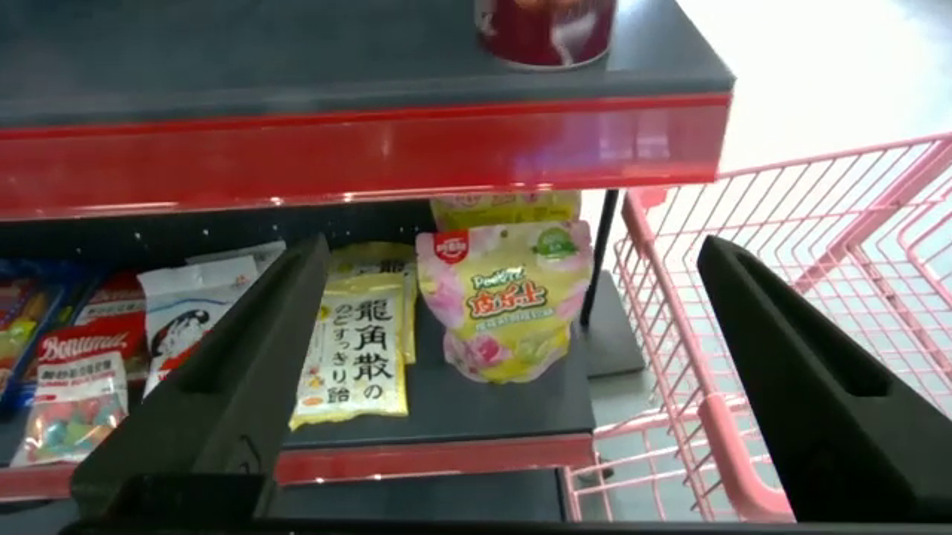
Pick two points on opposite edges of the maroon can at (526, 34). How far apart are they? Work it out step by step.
True size ≈ 5.7 cm
Opposite edges: (481, 34), (610, 34)
Size in pixels = 610 − 481 = 129 px
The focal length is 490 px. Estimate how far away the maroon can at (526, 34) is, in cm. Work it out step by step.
Depth = focal length × true size / size in pixels = 490 × 5.7 / 129 = 21.7 cm
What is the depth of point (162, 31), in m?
0.26
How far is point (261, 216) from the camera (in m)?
0.66
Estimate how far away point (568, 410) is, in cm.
54.5
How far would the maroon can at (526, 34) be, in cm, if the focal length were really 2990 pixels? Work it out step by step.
Depth = focal length × true size / size in pixels = 2990 × 5.7 / 129 = 132.1 cm
